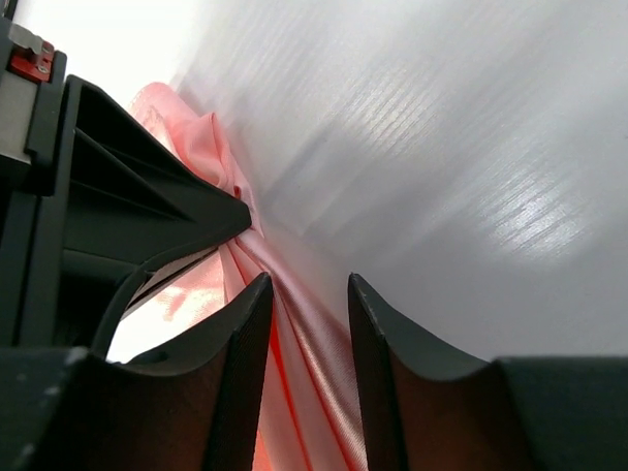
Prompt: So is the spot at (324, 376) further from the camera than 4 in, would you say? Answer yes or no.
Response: yes

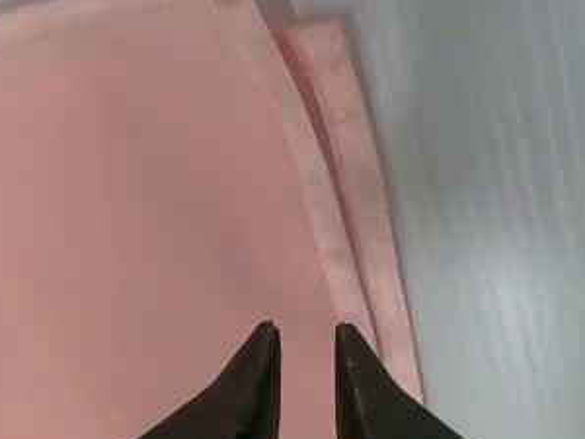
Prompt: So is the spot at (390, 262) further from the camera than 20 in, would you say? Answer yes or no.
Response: no

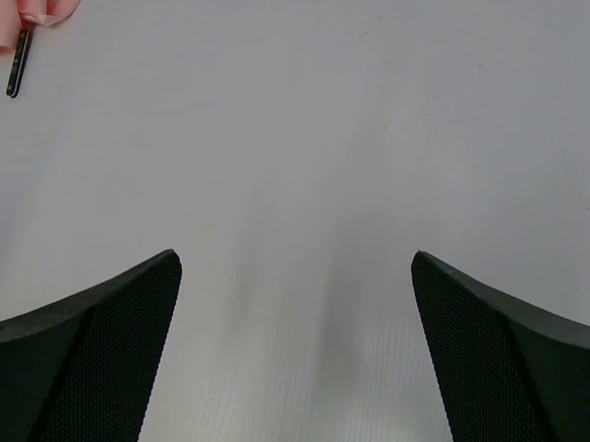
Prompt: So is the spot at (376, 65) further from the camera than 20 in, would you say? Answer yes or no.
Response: no

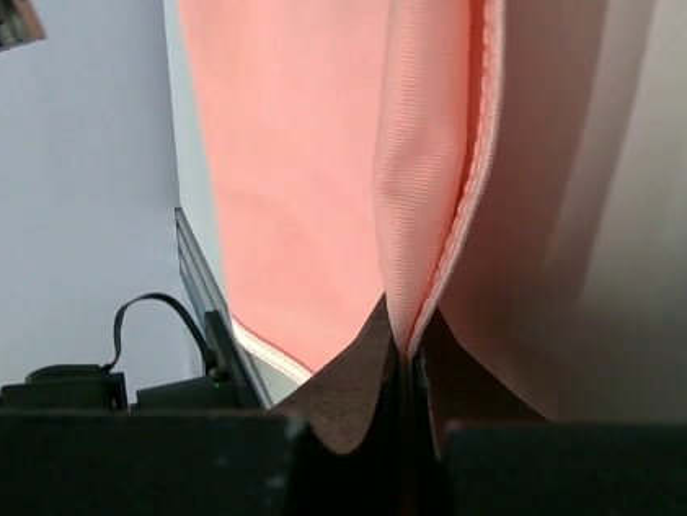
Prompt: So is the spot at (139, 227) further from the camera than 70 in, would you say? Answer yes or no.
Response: no

